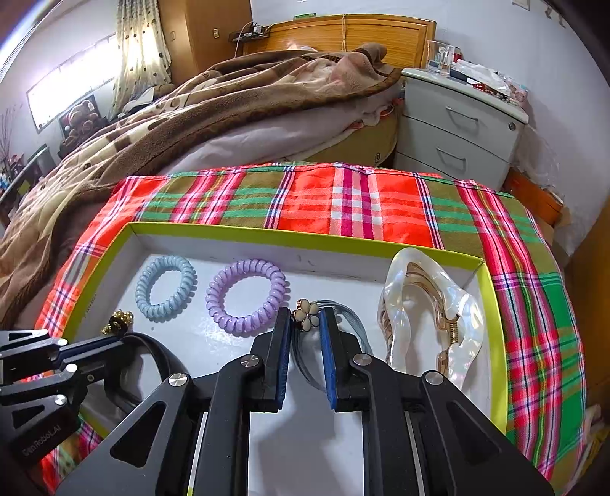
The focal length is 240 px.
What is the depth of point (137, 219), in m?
0.209
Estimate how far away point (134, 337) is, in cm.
11.7
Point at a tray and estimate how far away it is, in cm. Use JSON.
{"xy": [305, 448], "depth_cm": 8.9}
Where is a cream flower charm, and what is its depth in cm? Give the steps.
Location: (305, 314)
Endpoints: (296, 321), (318, 306)
Span in pixels = √((318 − 296)² + (321 − 306)²) = 27 px
Real span ≈ 1.5 cm
Depth = focal length × real span ÷ span in pixels = 240 × 1.5 ÷ 27 = 13.3 cm
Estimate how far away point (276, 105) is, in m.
0.413
